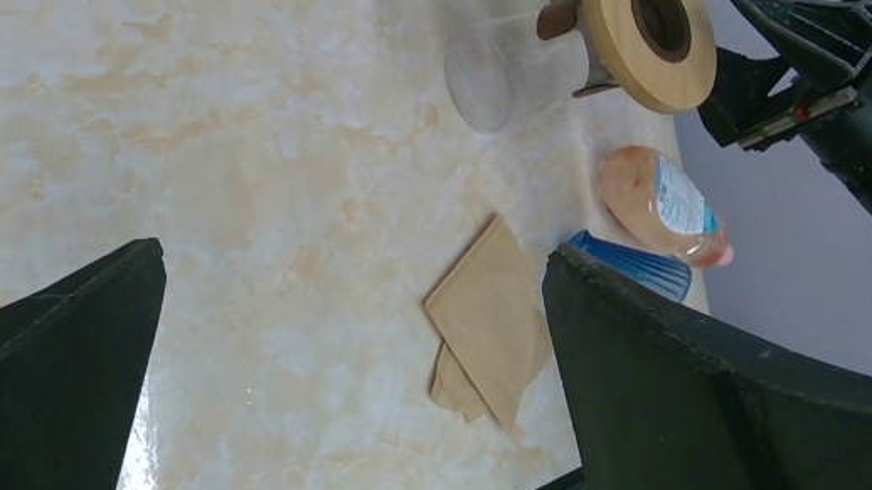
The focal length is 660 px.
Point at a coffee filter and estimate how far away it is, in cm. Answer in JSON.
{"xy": [497, 320], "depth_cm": 47.5}
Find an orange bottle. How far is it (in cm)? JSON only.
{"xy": [660, 207], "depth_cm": 58.8}
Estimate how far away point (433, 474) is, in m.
0.41
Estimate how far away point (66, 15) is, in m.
0.32
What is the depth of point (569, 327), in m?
0.13
